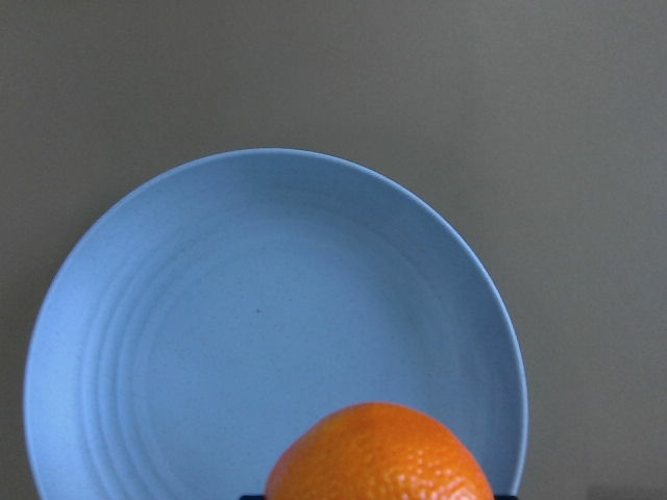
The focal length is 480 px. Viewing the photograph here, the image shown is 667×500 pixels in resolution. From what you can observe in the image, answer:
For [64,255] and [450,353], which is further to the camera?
[64,255]

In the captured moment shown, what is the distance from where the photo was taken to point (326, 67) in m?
0.25

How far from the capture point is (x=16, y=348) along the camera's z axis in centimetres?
25.5

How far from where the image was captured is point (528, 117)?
24.2 centimetres

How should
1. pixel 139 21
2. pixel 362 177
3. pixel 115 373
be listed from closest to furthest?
pixel 362 177 < pixel 115 373 < pixel 139 21

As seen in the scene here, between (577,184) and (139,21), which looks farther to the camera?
(139,21)

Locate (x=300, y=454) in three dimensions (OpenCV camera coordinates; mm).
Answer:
(-10, 58, 135)

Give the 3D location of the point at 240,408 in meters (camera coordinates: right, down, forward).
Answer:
(-0.047, 0.080, 0.241)

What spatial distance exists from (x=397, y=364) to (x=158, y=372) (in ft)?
0.39

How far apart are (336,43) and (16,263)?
207mm

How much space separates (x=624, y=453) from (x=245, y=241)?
0.21m

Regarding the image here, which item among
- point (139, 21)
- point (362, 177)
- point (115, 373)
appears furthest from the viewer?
point (139, 21)

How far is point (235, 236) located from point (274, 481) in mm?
134

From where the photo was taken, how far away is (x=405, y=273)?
233 mm

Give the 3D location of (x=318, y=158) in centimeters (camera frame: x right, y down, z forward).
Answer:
(-0.8, -4.1, 22.0)

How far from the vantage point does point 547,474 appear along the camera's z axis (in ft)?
0.75

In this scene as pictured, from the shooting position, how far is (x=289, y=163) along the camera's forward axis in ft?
0.73

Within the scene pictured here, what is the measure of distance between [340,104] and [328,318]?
4.33 inches

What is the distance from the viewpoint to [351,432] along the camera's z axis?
0.434ft

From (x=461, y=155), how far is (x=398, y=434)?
15.6 centimetres

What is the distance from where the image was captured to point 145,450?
0.24 m

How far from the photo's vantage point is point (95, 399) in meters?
0.23

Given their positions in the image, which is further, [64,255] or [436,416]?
[64,255]
